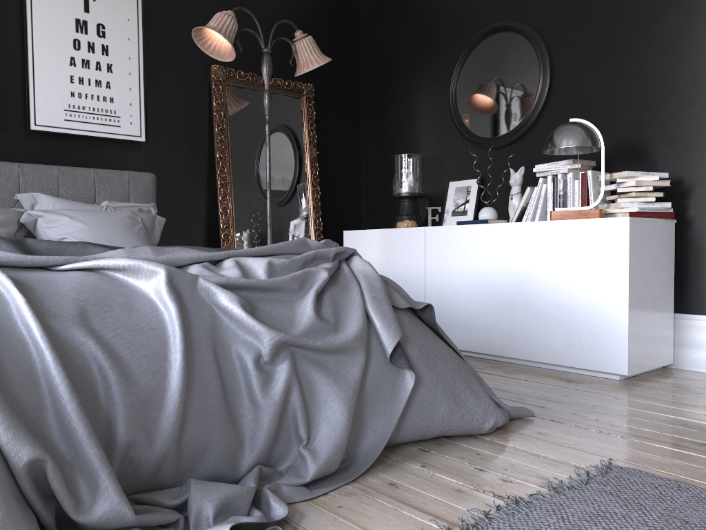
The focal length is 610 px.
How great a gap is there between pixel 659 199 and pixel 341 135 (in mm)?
2907

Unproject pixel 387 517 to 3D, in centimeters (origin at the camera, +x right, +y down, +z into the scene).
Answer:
(9, 65, 165)

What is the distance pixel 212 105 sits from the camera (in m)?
4.80

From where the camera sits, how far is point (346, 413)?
1966 millimetres

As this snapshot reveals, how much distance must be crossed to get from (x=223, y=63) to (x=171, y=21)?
491 millimetres

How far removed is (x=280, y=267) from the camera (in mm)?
2267

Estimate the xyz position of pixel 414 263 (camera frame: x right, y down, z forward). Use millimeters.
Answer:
(447, -96, 4425)

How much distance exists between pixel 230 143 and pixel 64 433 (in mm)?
3721

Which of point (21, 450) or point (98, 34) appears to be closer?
point (21, 450)

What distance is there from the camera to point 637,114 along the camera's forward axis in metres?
3.80

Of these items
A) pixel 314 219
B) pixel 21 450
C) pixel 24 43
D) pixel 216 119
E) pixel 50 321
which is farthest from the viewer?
pixel 314 219

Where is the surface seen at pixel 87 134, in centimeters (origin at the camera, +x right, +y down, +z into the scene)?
(-183, -98, 421)

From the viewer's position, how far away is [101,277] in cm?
189

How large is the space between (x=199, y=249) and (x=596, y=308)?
2148 millimetres

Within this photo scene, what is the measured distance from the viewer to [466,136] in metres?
4.78

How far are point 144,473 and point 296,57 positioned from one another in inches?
144

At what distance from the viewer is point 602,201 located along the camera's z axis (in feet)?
12.3

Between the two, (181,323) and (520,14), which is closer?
(181,323)

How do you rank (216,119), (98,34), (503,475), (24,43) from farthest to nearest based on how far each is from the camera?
1. (216,119)
2. (98,34)
3. (24,43)
4. (503,475)

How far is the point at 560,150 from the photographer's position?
3718 mm

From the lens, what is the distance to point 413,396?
2221mm

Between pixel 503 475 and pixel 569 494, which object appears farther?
pixel 503 475

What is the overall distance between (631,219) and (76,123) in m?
3.55
